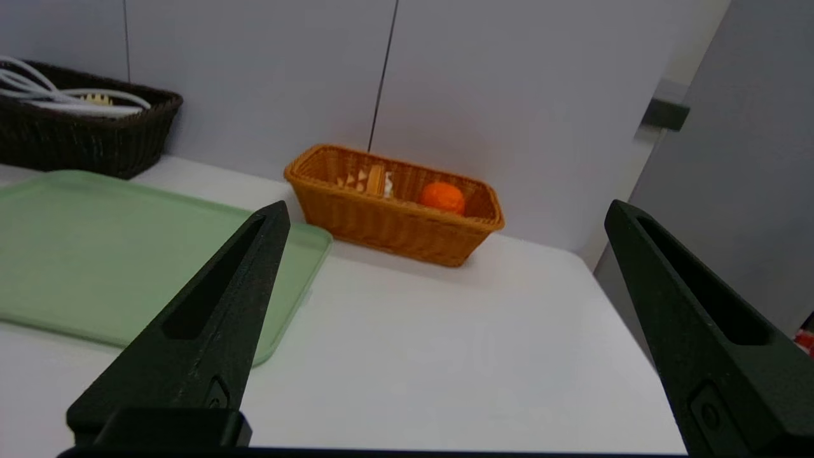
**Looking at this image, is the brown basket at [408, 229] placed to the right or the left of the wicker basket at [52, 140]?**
right

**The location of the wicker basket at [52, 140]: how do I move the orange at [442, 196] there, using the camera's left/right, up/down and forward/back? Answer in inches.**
left 19.6 inches, up 2.5 inches, back 3.2 inches

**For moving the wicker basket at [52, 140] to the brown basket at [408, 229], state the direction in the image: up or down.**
down

